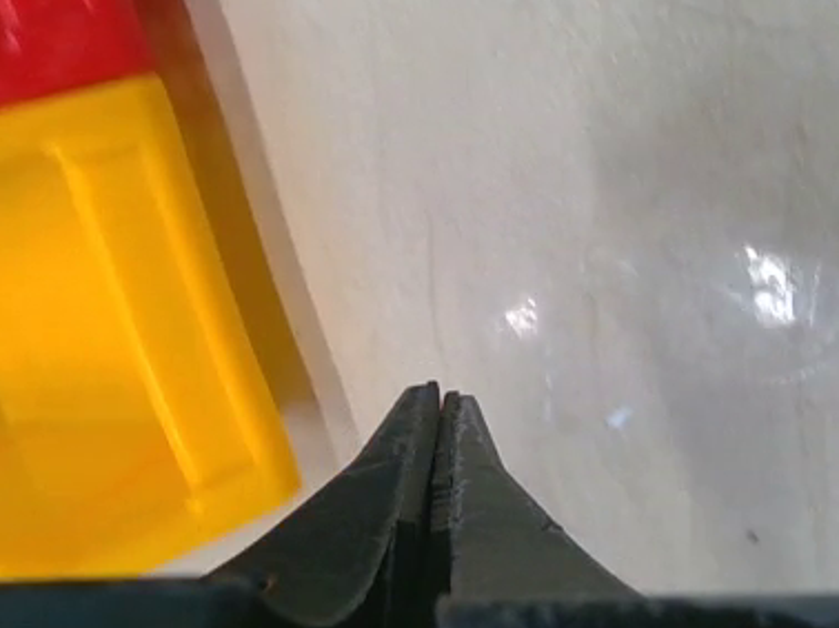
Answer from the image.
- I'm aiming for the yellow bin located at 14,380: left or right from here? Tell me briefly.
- The yellow bin located at 14,380 is positioned to the gripper's left.
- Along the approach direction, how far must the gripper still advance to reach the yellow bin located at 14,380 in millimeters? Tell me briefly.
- The axial distance from the jaws to the yellow bin located at 14,380 is 102 mm.
